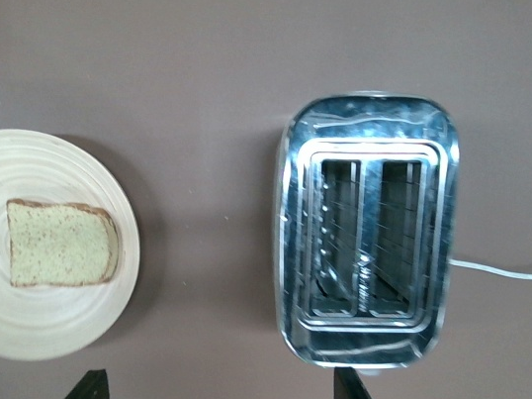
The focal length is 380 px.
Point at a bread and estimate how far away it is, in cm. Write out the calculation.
Location: (62, 244)
Opposite edges: (62, 204), (62, 285)
Size in the image = 285 - 204 = 81 px
Real size ≈ 11.0 cm
Depth = focal length · real size / size in the image = 380 · 11.0 / 81 = 51.6 cm
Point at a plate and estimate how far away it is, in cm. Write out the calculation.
Location: (37, 323)
Opposite edges: (33, 132), (33, 359)
Size in the image = 359 - 132 = 227 px
Real size ≈ 30.7 cm
Depth = focal length · real size / size in the image = 380 · 30.7 / 227 = 51.4 cm
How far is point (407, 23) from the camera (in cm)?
47.3
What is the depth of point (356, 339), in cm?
34.8
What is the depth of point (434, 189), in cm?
32.9
